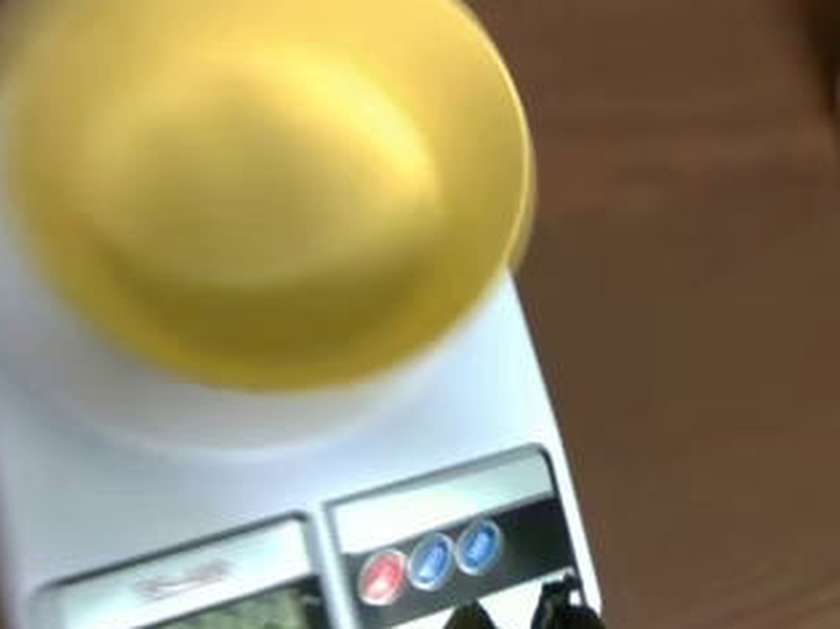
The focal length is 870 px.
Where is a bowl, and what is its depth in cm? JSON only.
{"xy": [244, 75], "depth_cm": 23.1}
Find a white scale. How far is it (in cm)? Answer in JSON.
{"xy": [244, 539], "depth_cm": 23.0}
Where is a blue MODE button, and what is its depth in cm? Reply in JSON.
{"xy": [481, 539], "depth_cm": 25.3}
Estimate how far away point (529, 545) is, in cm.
25.8
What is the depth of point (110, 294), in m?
0.197
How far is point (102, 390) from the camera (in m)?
0.218
